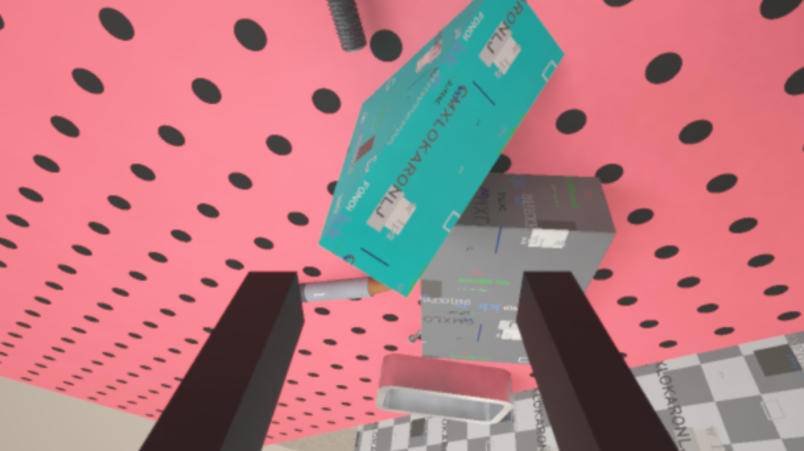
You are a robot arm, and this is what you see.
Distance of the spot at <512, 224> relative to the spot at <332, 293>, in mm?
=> 179
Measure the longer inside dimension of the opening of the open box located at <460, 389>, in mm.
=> 129
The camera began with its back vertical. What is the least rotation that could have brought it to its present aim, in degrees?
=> 41
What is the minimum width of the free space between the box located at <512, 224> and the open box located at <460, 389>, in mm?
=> 99
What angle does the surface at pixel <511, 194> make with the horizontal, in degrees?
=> 90
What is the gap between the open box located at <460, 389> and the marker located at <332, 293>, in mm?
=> 132
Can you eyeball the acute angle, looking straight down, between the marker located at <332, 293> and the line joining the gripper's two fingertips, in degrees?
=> 17
